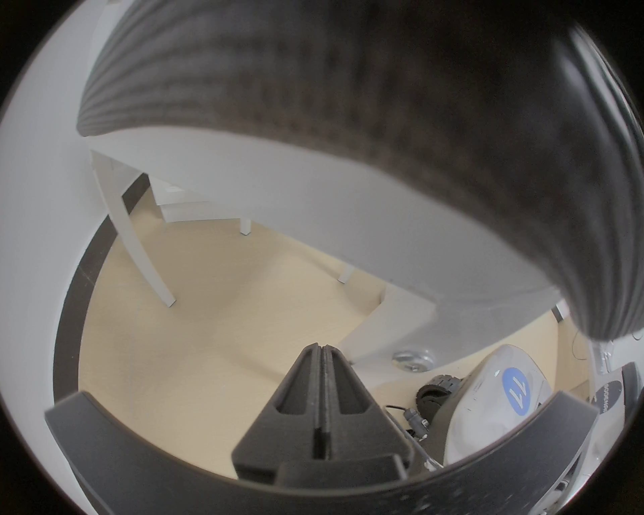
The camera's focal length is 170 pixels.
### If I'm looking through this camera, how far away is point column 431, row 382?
300 millimeters

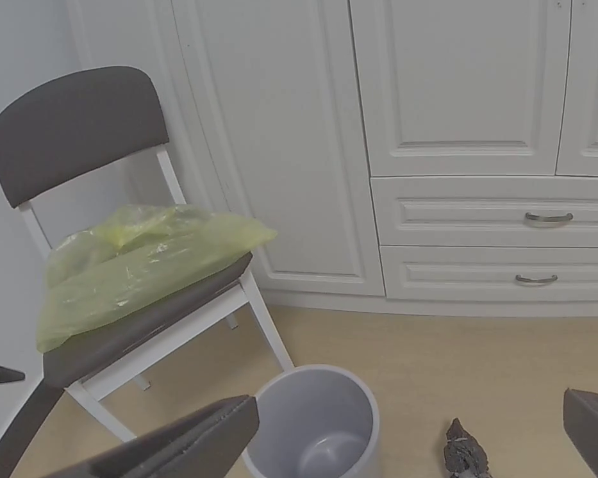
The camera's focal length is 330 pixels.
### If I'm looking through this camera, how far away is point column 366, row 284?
896 millimeters

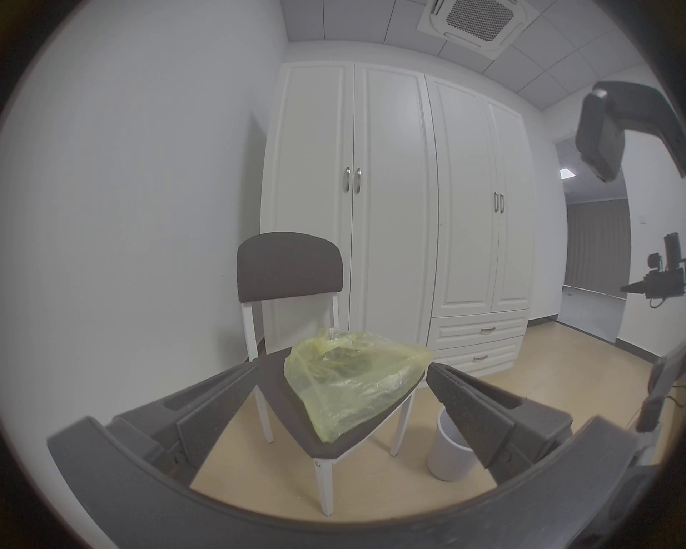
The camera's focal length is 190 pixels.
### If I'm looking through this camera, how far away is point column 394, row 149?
712 millimeters

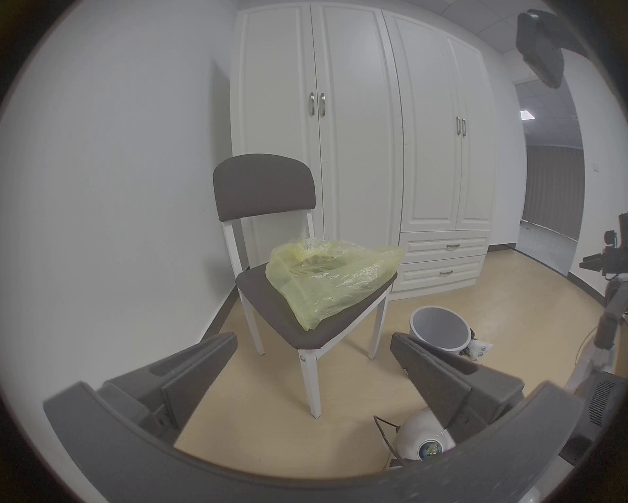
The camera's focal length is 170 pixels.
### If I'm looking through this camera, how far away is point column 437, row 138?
638 millimeters

